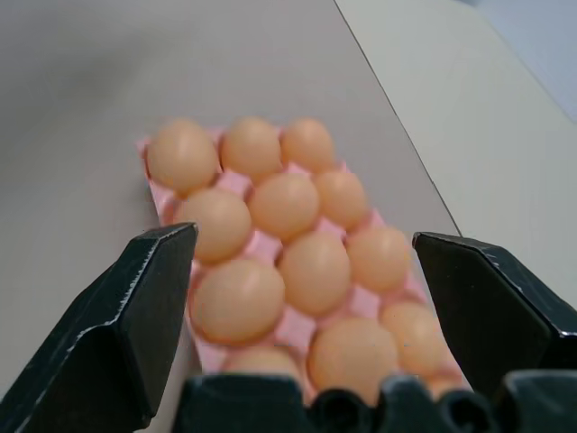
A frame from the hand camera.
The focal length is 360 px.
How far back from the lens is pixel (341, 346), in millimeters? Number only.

170

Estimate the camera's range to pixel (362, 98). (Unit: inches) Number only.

15.3

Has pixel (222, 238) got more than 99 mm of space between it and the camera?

Yes.

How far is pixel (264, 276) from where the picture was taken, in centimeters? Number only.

17.3

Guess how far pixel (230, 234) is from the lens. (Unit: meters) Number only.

0.183

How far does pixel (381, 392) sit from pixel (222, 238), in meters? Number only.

0.136

